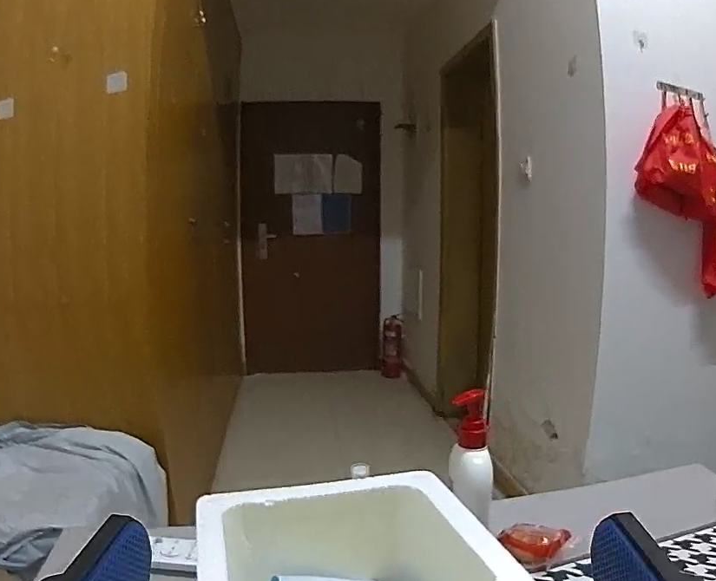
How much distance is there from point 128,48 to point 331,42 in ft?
9.258

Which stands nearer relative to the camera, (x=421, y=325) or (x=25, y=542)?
(x=25, y=542)

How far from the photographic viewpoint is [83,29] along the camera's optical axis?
49.61 inches

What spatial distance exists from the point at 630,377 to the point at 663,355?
0.466 ft

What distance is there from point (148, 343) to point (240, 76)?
9.729ft

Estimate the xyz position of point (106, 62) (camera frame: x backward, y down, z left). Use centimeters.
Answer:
(-128.3, -66.1, 69.6)

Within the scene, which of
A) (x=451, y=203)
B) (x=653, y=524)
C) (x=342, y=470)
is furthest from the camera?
(x=451, y=203)

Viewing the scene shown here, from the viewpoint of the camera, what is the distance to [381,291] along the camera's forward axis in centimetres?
405.5

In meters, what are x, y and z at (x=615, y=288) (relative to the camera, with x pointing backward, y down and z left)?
(-1.427, -0.023, -0.745)

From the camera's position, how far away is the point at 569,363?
1.611 metres

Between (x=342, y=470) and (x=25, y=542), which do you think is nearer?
(x=25, y=542)

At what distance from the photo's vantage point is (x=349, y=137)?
12.782 feet

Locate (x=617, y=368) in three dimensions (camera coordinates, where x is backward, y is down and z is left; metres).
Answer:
(-1.457, 0.218, -0.778)

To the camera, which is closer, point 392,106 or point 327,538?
point 327,538

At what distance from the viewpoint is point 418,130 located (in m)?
3.421

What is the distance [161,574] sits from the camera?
474 mm

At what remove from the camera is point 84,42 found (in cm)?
126.5

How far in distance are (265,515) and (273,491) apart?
21 mm

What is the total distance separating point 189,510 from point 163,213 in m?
0.998

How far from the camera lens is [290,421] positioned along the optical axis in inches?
118.21

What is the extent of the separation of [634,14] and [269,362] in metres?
3.375

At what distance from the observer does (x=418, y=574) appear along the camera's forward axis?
0.358 metres

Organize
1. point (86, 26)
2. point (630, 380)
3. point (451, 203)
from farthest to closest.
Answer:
point (451, 203) → point (630, 380) → point (86, 26)
